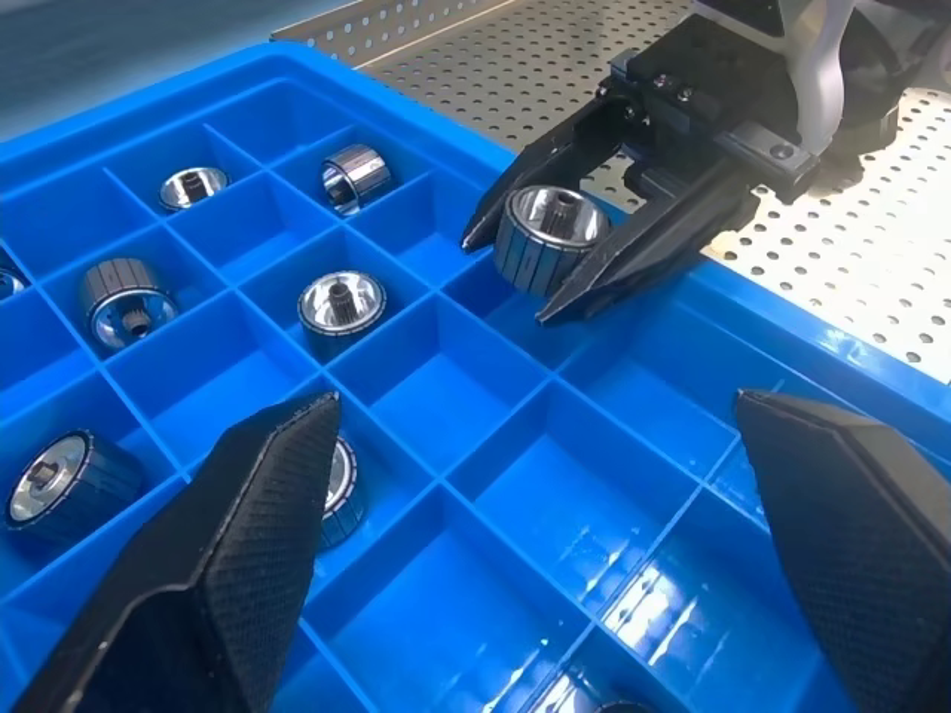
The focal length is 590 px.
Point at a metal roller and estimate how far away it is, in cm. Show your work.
Location: (550, 226)
Endpoints: (502, 275), (578, 193)
Apparent span = √((578 − 502)² + (275 − 193)²) = 112 px
Actual span ≈ 3.7 cm
Depth = focal length × actual span ÷ apparent span = 590 × 3.7 ÷ 112 = 19.5 cm
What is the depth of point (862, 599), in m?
0.07
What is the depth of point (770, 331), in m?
0.18
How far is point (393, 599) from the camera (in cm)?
18.1
